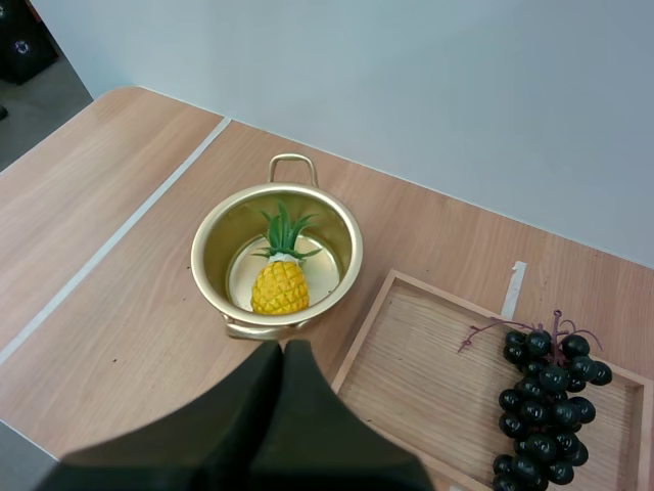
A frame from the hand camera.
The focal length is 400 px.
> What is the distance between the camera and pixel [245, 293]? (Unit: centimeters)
43.1 centimeters
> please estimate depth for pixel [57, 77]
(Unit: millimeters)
2023 millimeters
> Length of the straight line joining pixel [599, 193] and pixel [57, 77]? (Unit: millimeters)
2470 millimeters
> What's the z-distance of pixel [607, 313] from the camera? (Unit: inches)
16.7 inches
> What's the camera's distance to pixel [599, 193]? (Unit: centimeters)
41.2 centimeters
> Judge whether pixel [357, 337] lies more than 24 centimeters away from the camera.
yes
